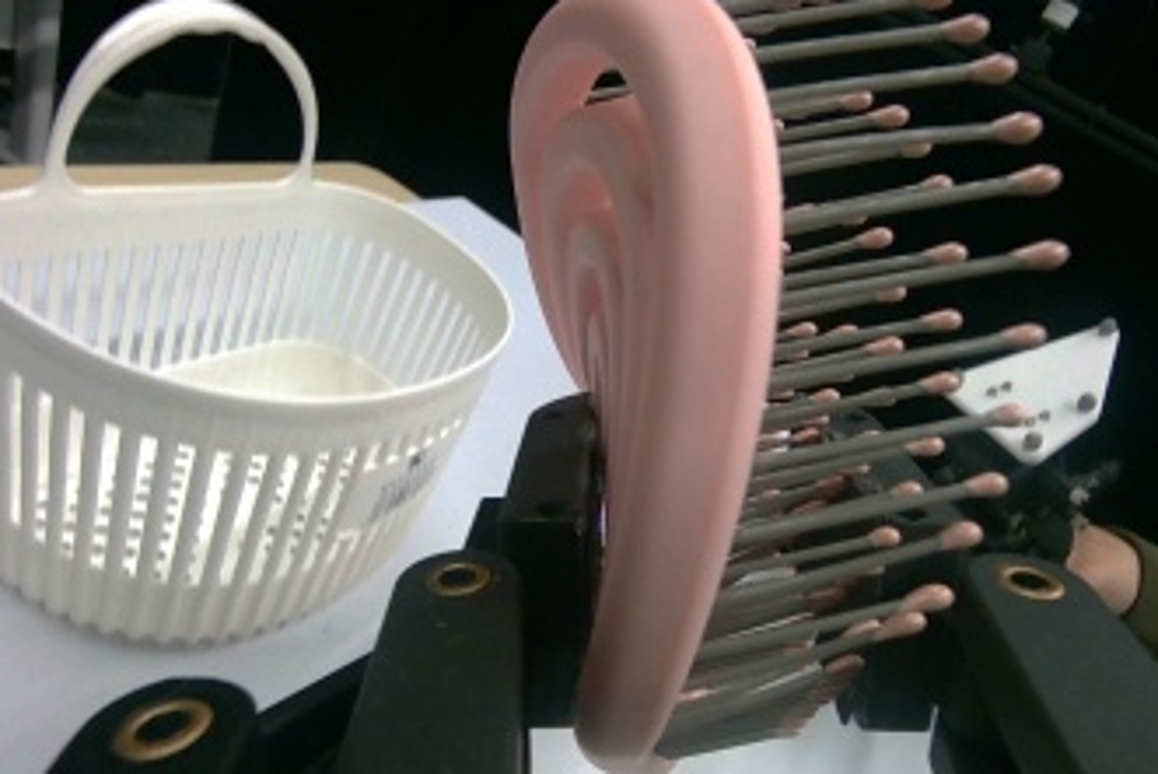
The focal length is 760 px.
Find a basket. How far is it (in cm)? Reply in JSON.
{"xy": [225, 341], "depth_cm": 29.2}
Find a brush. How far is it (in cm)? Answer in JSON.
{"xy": [704, 278], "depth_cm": 5.3}
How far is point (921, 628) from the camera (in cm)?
7.7
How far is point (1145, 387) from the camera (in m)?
1.109
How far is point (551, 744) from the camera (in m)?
0.261
